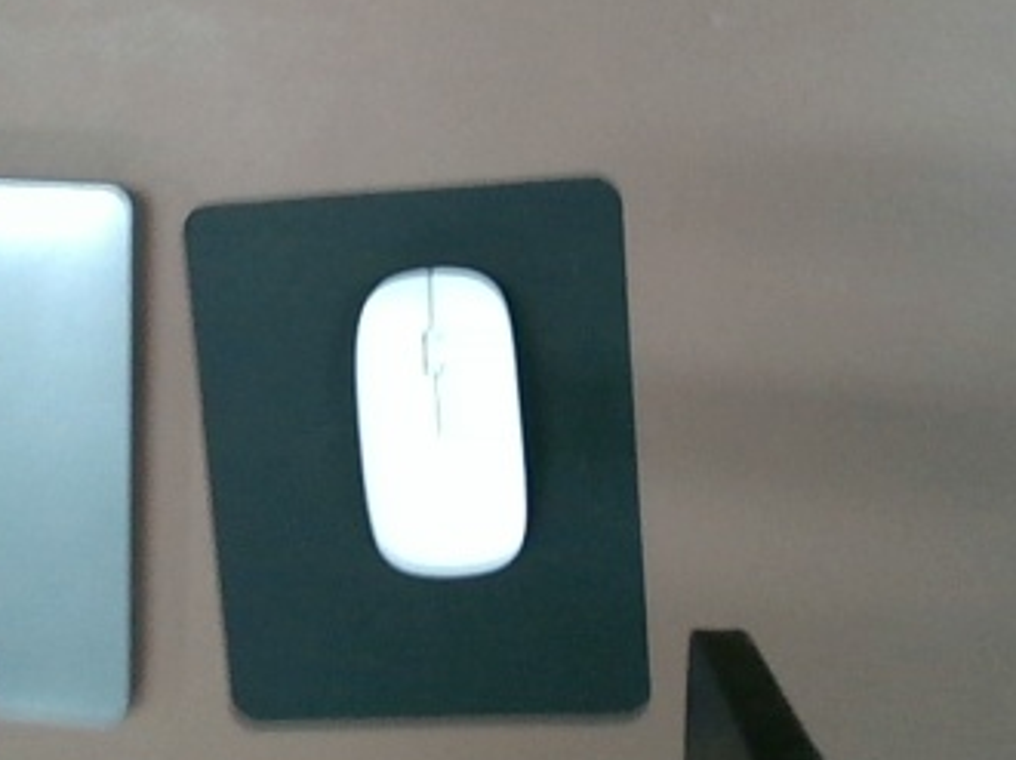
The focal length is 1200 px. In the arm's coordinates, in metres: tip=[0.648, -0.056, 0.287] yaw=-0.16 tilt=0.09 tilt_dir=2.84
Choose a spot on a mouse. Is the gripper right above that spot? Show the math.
Mouse: at (438, 343)
Spot straight below the gripper: (450, 358)
Offset right in the picture ≈ -0.004 m
Offset up in the picture ≈ 0.005 m
Picture right, in the arm's axes = (cos(yaw), sin(yaw)) = (cos(-0.16), sin(-0.16)) = (0.987, -0.159)
Picture up, in the arm's axes = (-sin(yaw), cos(yaw)) = (0.159, 0.987)
Move = offset right × picture right + offset up × picture up = -0.004 × (0.987, -0.159) + 0.005 × (0.159, 0.987) = (-0.003, 0.006) m
Target = tip + move = (0.648, -0.056) + (-0.003, 0.006) = (0.645, -0.050) m
Length of the move = √((-0.003)² + 0.006²) = 0.007 m
Lined up (within 0.02 m)? 0.007 < 0.02, so yes
